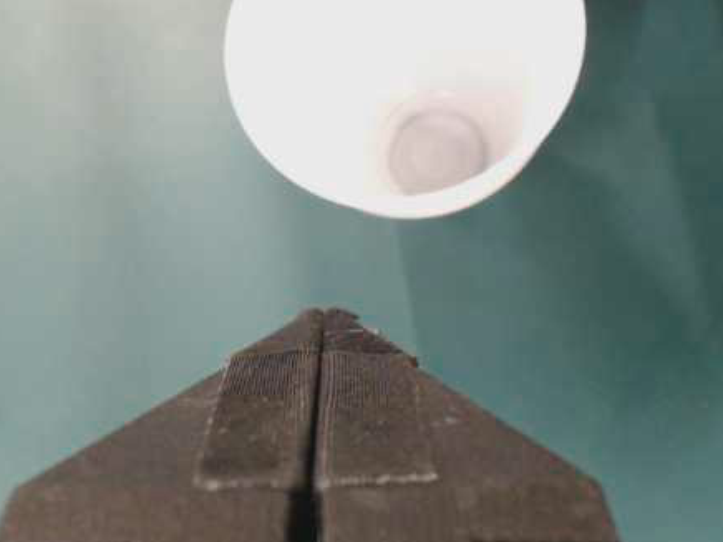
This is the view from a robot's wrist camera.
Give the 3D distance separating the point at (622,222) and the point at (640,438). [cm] I get 5.7 centimeters.
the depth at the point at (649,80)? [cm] Roughly 29.7 centimeters.
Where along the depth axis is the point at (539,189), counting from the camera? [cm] It's about 29.4 centimeters away.
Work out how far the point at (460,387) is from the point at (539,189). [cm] Around 5.8 centimeters, point to point.
